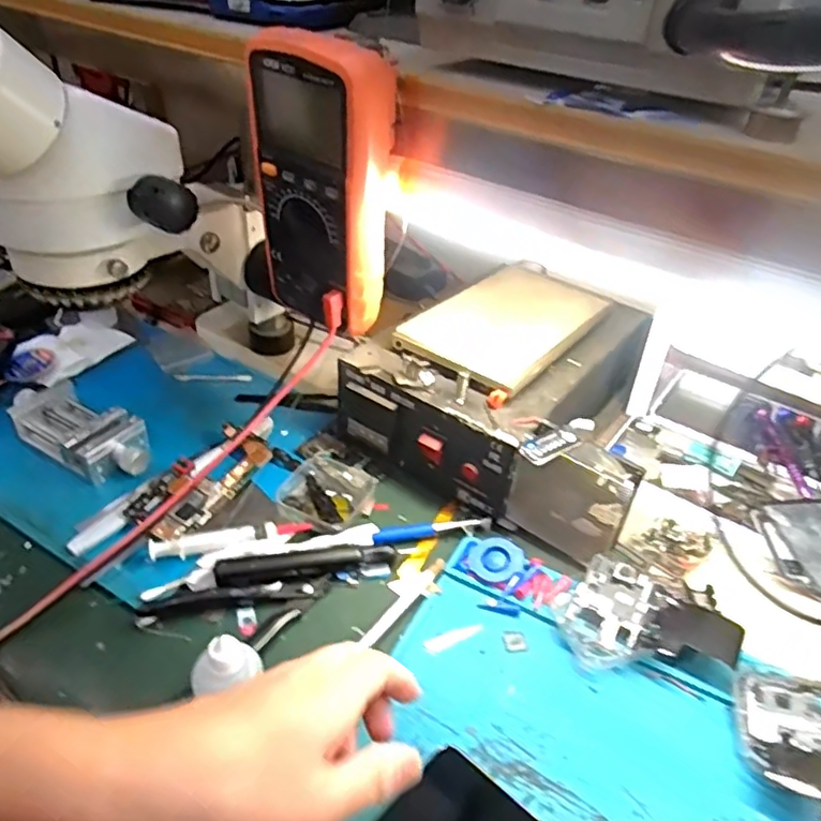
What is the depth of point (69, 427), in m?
0.525
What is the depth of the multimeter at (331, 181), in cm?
42.8
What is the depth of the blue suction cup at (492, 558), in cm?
46.9
